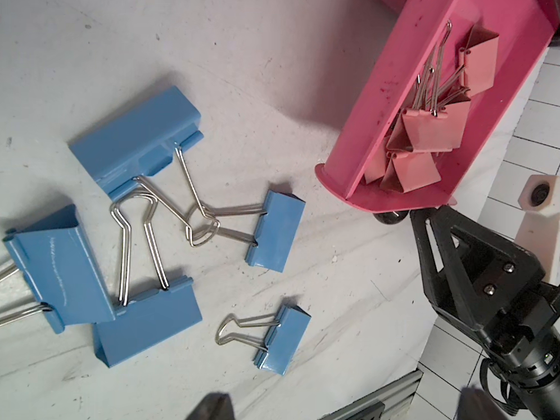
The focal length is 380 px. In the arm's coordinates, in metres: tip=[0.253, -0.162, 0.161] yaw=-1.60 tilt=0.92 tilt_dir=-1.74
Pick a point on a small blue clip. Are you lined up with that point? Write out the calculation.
Small blue clip: pixel (48, 249)
Where the gripper would land if lowered vertically: (75, 198)
Offset right in the image ≈ -0.019 m
Offset up in the image ≈ -0.010 m
Image right, in the arm's axes = (cos(yaw), sin(yaw)) = (cos(-1.60), sin(-1.60)) = (-0.029, -1.000)
Image up, in the arm's axes = (-sin(yaw), cos(yaw)) = (1.000, -0.029)
Move = offset right × image right + offset up × image up = -0.019 × (-0.029, -1.000) + (-0.010) × (1.000, -0.029) = (-0.009, 0.019) m
Goal = tip + move = (0.253, -0.162) + (-0.009, 0.019) = (0.244, -0.143) m
Length of the move = √((-0.009)² + 0.019²) = 0.021 m
Lined up (within 0.02 m)? 0.021 ≥ 0.02, so no
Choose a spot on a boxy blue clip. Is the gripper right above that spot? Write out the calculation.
Boxy blue clip: pixel (131, 145)
Where the gripper would land if lowered vertically: (75, 198)
Offset right in the image ≈ 0.024 m
Offset up in the image ≈ 0.019 m
Image right, in the arm's axes = (cos(yaw), sin(yaw)) = (cos(-1.60), sin(-1.60)) = (-0.029, -1.000)
Image up, in the arm's axes = (-sin(yaw), cos(yaw)) = (1.000, -0.029)
Move = offset right × image right + offset up × image up = 0.024 × (-0.029, -1.000) + 0.019 × (1.000, -0.029) = (0.018, -0.025) m
Goal = tip + move = (0.253, -0.162) + (0.018, -0.025) = (0.271, -0.187) m
Length of the move = √(0.018² + (-0.025)²) = 0.031 m
Lined up (within 0.02 m)? 0.031 ≥ 0.02, so no
